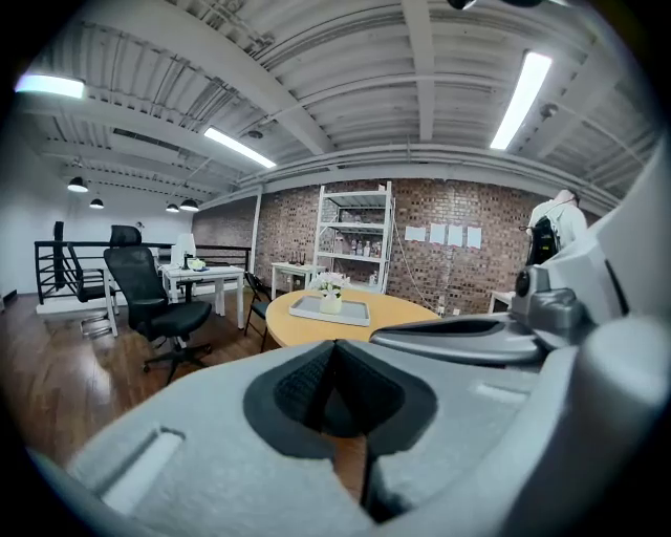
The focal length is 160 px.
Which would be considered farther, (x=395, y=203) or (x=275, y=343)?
(x=395, y=203)

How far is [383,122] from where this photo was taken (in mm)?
1770

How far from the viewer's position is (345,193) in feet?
6.735

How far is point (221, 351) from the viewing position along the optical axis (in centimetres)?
127.2

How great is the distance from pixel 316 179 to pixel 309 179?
16.2 cm

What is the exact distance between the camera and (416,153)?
6.003 ft

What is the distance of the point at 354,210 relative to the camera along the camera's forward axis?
2647 mm

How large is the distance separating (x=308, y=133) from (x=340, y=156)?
68.1cm

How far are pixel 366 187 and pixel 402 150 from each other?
2.749 ft

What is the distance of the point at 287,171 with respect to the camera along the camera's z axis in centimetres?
280.0

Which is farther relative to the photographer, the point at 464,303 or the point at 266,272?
the point at 266,272

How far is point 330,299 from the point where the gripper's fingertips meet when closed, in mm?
586

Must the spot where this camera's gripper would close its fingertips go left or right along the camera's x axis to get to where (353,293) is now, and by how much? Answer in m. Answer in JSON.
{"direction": "right", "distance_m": 0.140}

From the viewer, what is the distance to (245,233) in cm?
392.2

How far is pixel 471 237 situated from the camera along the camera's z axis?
190.5 cm

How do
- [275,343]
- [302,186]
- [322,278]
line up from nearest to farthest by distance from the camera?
[322,278] < [275,343] < [302,186]

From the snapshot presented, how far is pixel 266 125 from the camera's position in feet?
6.205

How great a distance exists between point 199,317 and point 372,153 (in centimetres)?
288.6

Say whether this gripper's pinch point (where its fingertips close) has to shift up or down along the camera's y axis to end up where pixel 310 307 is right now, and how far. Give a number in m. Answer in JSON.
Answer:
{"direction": "down", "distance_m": 0.162}

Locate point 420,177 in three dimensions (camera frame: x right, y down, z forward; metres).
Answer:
(1.363, -1.412, 2.157)

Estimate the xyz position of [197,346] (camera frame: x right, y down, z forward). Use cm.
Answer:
(-128.7, 75.3, 110.9)

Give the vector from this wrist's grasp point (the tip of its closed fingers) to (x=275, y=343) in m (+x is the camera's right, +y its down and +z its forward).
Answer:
(-0.693, 0.829, 1.529)

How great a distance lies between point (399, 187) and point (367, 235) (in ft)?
3.179

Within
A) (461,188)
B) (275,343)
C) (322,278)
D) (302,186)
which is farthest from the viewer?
(302,186)

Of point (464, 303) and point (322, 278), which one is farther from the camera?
point (464, 303)

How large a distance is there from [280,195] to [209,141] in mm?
1855

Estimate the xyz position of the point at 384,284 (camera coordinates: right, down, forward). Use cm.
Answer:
(73.1, 27.8, 230.4)
